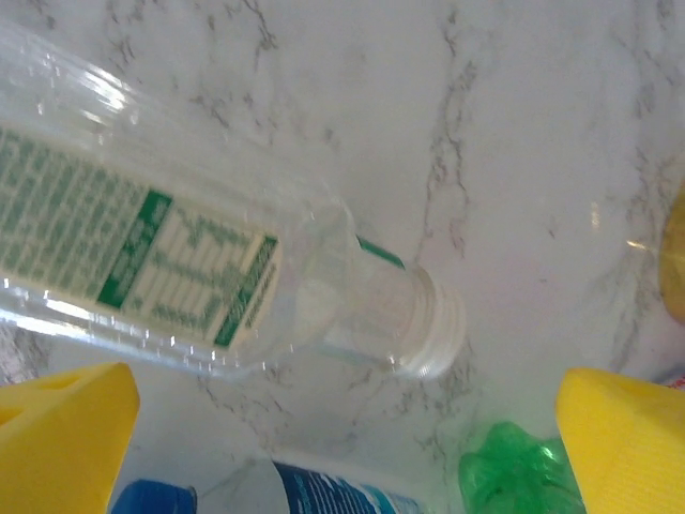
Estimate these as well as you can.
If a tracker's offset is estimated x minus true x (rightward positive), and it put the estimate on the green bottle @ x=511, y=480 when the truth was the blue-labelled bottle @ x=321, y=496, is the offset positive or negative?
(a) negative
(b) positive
b
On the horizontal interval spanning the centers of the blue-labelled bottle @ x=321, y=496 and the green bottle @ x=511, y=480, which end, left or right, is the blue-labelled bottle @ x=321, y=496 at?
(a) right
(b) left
b
